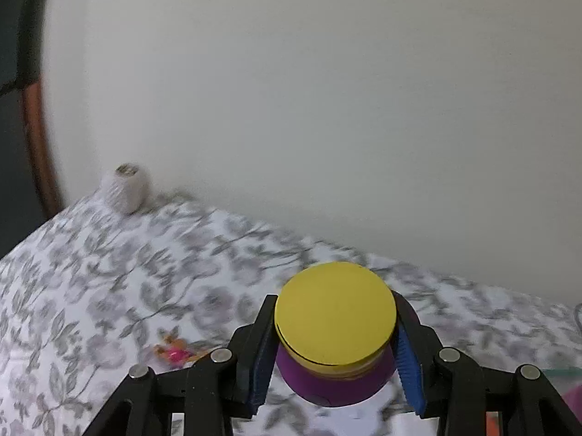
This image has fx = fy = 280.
The estimated width of the yellow lid near (333, 313) is 42 mm.
In camera coordinates, the yellow lid near (333, 313) has a depth of 99 mm.
Looking through the camera, the floral bedspread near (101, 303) is about 290 mm away.
The floral bedspread near (101, 303) and the yellow lid near (333, 313) are 383 mm apart.
